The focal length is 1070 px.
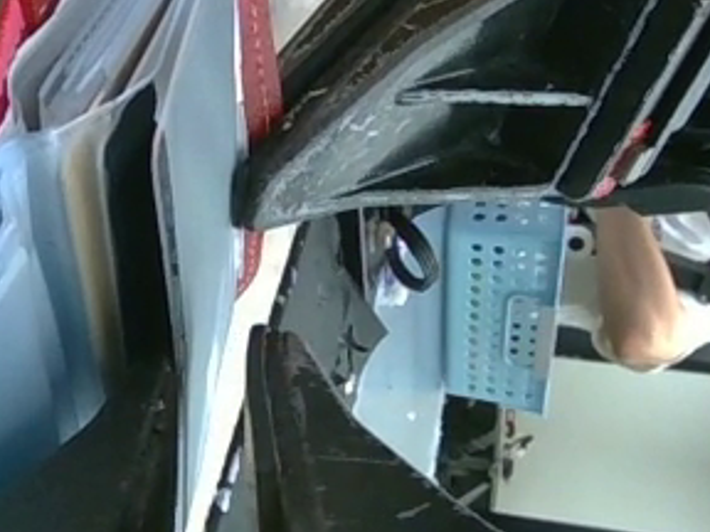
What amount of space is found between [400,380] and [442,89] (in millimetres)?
416

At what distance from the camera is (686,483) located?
5.701 m

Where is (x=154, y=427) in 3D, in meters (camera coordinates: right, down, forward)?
(-0.021, 0.017, 0.111)

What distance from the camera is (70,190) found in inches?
4.56

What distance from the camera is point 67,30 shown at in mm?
121

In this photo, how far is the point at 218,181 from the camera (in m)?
0.167

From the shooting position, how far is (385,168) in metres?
0.209

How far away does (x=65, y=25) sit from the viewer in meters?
0.120

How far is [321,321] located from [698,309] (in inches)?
46.53

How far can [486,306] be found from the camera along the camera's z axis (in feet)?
2.715

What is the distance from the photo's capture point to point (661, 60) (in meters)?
0.216

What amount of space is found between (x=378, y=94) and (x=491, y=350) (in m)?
0.682

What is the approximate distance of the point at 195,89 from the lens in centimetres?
14.7

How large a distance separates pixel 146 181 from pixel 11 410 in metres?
0.034

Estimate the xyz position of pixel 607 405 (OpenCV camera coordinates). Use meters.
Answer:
(1.335, 0.745, 5.992)

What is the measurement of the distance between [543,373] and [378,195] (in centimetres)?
67.4

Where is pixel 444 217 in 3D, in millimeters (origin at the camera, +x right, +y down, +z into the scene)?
(62, -35, 780)
